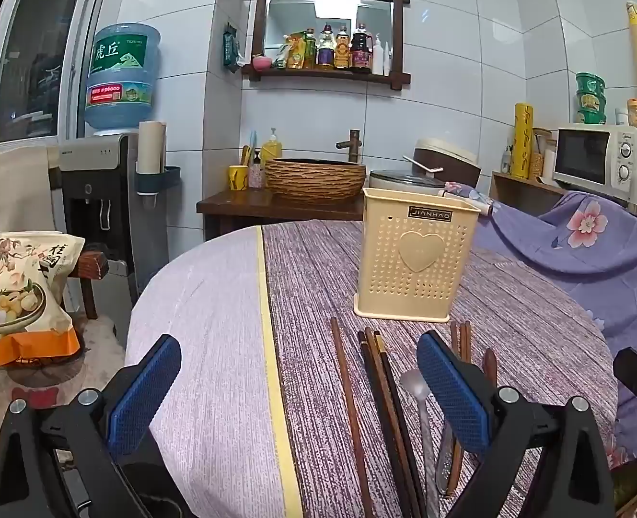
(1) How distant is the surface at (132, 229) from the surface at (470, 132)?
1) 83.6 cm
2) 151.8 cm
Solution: 2
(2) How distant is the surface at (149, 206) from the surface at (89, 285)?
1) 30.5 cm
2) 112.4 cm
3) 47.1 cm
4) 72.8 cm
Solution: 3
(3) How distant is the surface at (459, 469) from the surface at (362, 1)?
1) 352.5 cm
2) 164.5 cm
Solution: 2
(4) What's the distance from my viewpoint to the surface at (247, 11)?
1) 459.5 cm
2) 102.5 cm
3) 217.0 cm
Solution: 2
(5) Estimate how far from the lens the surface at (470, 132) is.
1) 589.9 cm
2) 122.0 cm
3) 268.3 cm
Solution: 2
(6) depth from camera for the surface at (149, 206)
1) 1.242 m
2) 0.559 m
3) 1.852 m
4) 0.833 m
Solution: 4
